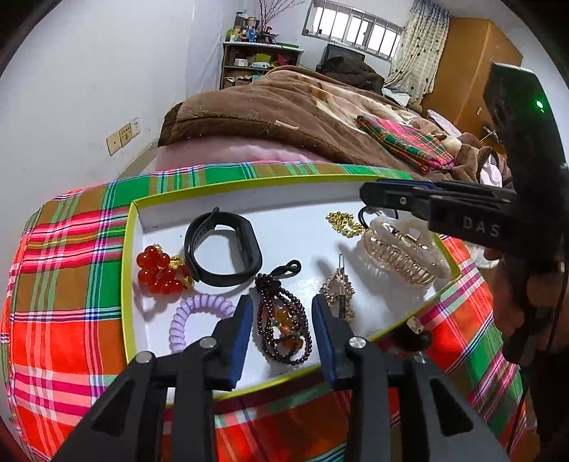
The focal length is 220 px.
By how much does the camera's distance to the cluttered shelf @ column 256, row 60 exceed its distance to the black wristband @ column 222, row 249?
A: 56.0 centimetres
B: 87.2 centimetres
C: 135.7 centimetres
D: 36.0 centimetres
C: 135.7 centimetres
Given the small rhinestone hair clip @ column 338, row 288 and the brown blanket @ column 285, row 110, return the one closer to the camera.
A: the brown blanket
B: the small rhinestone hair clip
B: the small rhinestone hair clip
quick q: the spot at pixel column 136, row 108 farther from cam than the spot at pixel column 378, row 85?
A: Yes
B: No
B: No
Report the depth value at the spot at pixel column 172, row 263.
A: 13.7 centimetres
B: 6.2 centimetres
A: 13.7 centimetres
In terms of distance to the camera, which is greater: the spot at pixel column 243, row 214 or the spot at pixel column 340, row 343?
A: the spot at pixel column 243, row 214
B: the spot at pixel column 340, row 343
A: the spot at pixel column 243, row 214
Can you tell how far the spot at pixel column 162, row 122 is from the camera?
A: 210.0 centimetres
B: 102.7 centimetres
B: 102.7 centimetres
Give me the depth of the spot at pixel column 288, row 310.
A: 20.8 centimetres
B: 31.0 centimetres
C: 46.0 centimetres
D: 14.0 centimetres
D: 14.0 centimetres
